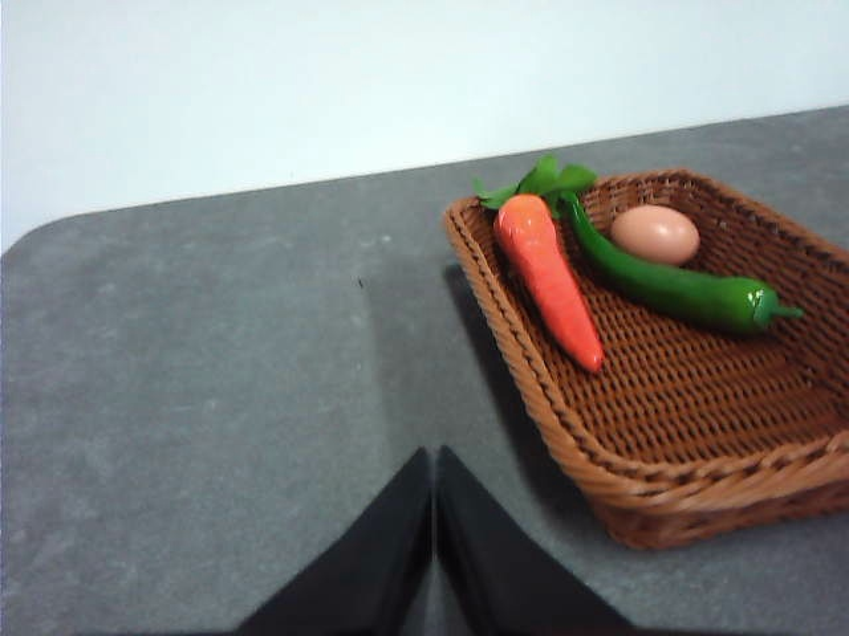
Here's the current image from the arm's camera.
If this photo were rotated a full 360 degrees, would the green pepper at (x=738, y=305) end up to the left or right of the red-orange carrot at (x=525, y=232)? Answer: right
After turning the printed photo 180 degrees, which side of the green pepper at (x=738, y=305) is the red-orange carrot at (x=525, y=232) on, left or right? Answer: right
